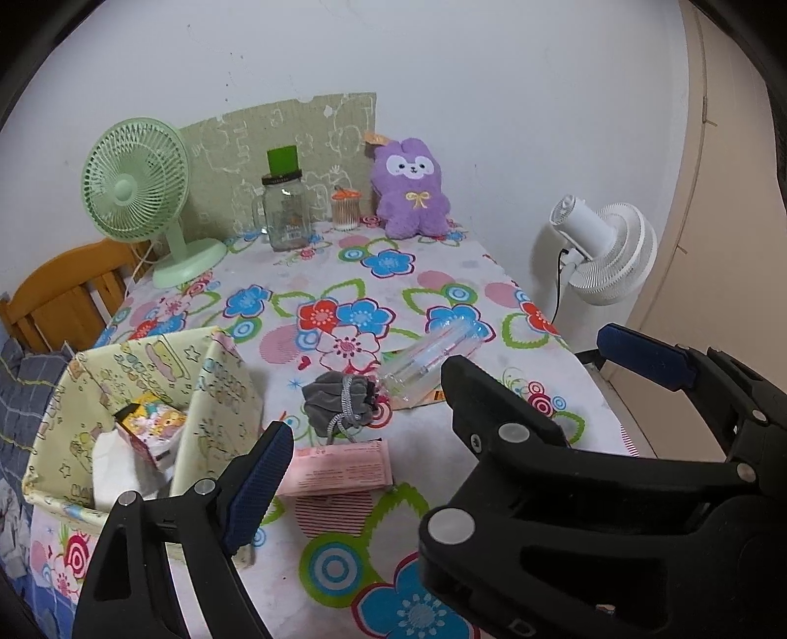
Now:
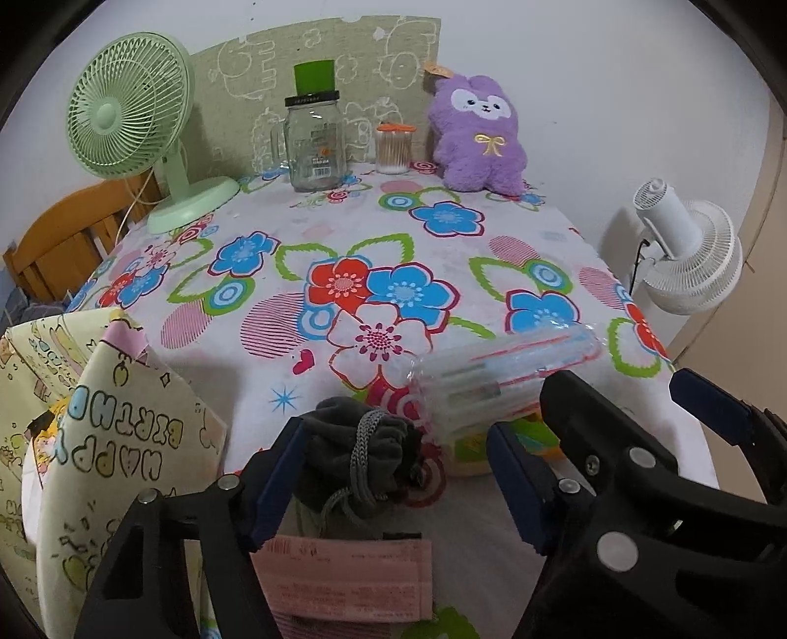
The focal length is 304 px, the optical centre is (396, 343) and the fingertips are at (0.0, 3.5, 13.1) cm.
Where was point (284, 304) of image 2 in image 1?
[285, 332]
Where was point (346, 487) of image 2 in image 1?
[339, 413]
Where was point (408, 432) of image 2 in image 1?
[369, 383]
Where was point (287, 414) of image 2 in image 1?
[298, 389]
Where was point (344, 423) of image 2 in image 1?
[334, 382]
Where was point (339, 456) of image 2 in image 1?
[334, 398]
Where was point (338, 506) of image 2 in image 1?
[336, 424]
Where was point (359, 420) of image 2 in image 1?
[343, 378]
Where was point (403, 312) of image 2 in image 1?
[360, 329]
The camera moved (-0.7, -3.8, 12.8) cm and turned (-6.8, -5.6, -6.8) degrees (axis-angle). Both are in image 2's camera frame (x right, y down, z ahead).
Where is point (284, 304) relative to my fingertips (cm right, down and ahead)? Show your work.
In image 1: (285, 332)
Lens distortion: small
With the camera's turn undone = (285, 332) rotated by (6.8, 5.6, 6.8) degrees = (320, 285)
Parallax in x = 320 − 284 = 36 px
Pixels from centre = 320 − 396 = -76 px
Depth = (focal length × move right − pixels from centre × move ahead) ÷ parallax = (304 × (-0.7) − (-76) × 12.8) ÷ 36 = (-212.8 − (-972.8)) ÷ 36 = 760 ÷ 36 = 21.1 cm
Right of the camera ≈ -8.3 cm
Down from the camera ≈ -2.9 cm
From the fingertips = (right, down, depth) − fingertips = (-8.3, -2.9, 21.1) − (0.0, 3.5, 13.1) = (-8.3, -6.4, 8.0) cm
Between the fingers? no
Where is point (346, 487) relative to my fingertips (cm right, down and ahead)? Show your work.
In image 1: (339, 413)
Lens distortion: too large to triangulate
Depth by eye ≈ 11.2 cm
Right of the camera ≈ -2.0 cm
Down from the camera ≈ 5.8 cm
From the fingertips = (right, down, depth) − fingertips = (-2.0, 5.8, 11.2) − (0.0, 3.5, 13.1) = (-2.0, 2.3, -1.9) cm
Between the fingers? no
